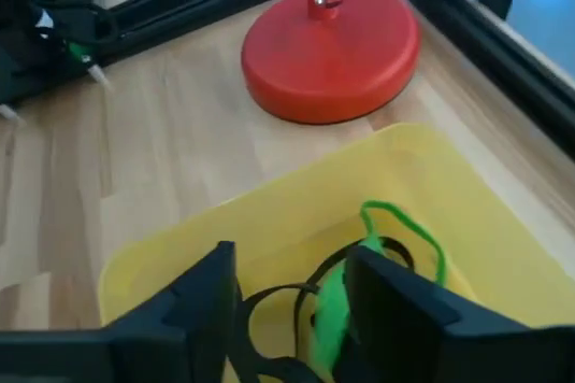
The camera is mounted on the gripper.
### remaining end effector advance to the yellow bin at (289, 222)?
~10.5 cm.

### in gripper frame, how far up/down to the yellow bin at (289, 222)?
3.6 cm down.

